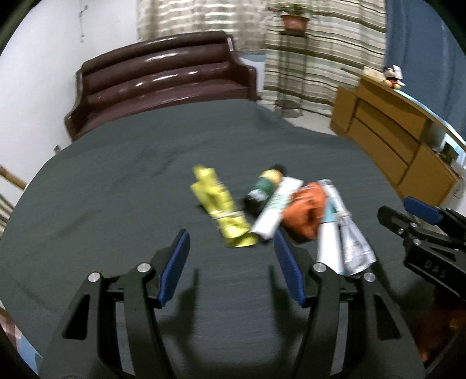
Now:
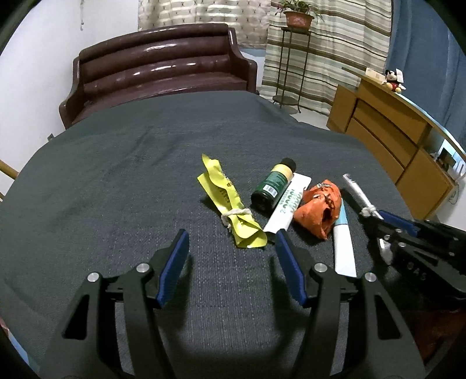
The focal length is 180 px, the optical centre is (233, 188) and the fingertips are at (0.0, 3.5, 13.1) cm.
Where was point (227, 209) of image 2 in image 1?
[219, 213]
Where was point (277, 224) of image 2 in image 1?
[265, 224]
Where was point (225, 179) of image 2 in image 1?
[219, 186]
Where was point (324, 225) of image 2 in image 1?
[311, 224]
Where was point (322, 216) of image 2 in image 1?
[308, 216]
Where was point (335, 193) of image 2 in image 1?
[320, 194]
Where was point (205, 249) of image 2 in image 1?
[200, 249]
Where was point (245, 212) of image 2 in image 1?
[235, 215]
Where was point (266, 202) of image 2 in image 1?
[253, 205]
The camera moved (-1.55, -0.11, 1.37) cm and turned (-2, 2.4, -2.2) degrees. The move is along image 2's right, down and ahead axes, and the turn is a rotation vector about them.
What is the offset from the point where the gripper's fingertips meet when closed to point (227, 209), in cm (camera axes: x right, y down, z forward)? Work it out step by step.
In image 1: (219, 213)
Lens distortion: small
Corrected for the turn = (219, 213) rotated by (2, -2.4, 2.2) degrees = (211, 206)
Parallax in x = 211 − 227 = -16 px
Pixels from centre = 211 − 233 = -22 px
Depth = (focal length × move right − pixels from centre × move ahead) ÷ parallax = (180 × (-1.55) − (-22) × 1.37) ÷ (-16) = (-279 − (-30.14)) ÷ (-16) = -248.86 ÷ (-16) = 15.6 cm
Right of the camera = (x − centre x) × depth ÷ focal length = (227 − 233) × 15.6 ÷ 180 = -0.5 cm
Down from the camera = (y − centre y) × depth ÷ focal length = (209 − 188) × 15.6 ÷ 180 = 1.8 cm
Offset = (right, down, depth) − fingertips = (-0.5, 1.8, 15.6) − (0.0, 3.5, 13.1) = (-0.5, -1.7, 2.5) cm
Between the fingers? no
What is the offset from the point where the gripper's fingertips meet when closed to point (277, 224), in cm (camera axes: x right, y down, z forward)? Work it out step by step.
In image 1: (265, 224)
Lens distortion: too large to triangulate
Estimated depth ≈ 14.4 cm
Right of the camera ≈ 3.7 cm
Down from the camera ≈ 3.0 cm
Offset = (right, down, depth) − fingertips = (3.7, 3.0, 14.4) − (0.0, 3.5, 13.1) = (3.7, -0.5, 1.3) cm
Between the fingers? maybe
